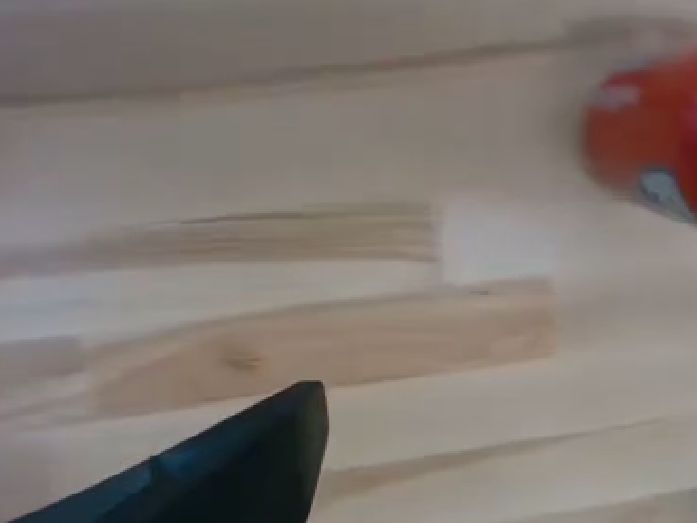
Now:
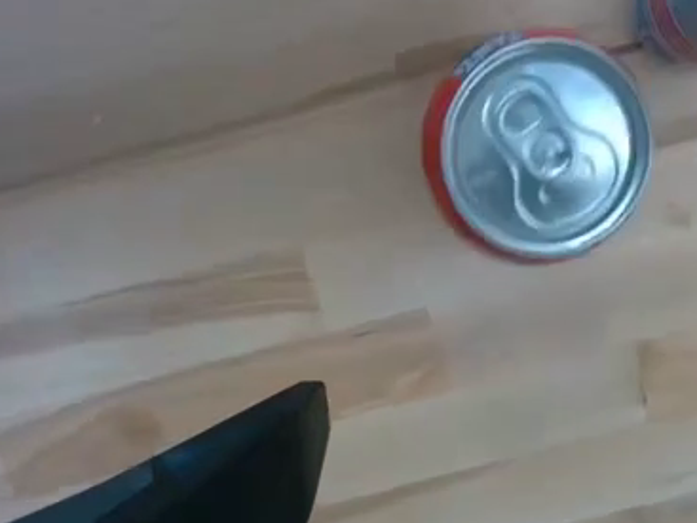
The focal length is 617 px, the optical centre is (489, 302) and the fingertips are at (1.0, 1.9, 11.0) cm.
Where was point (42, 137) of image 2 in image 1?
[183, 50]
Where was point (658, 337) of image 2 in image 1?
out of view
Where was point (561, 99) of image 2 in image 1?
out of view
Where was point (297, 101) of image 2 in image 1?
[457, 52]
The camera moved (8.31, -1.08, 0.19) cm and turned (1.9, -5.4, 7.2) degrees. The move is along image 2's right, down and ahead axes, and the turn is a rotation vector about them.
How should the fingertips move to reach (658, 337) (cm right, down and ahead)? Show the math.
Match in image 1: out of view, so can't triangulate
Depth by eye ≈ 30.2 cm
Right of the camera = (x - centre x) × depth / focal length = (658 - 489) × 30.2 / 617 = 8.3 cm
Down from the camera = (y - centre y) × depth / focal length = (337 - 302) × 30.2 / 617 = 1.7 cm
Offset = (right, down, depth) - fingertips = (8.3, 1.7, 30.2) - (1.0, 1.9, 11.0) = (7.3, -0.2, 19.2) cm
Between the fingers? no
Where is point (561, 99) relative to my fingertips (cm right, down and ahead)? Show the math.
Match in image 1: out of view, so can't triangulate
Depth by eye ≈ 15.5 cm
Right of the camera = (x - centre x) × depth / focal length = (561 - 489) × 15.5 / 617 = 1.8 cm
Down from the camera = (y - centre y) × depth / focal length = (99 - 302) × 15.5 / 617 = -5.1 cm
Offset = (right, down, depth) - fingertips = (1.8, -5.1, 15.5) - (1.0, 1.9, 11.0) = (0.8, -7.0, 4.5) cm
Between the fingers? no
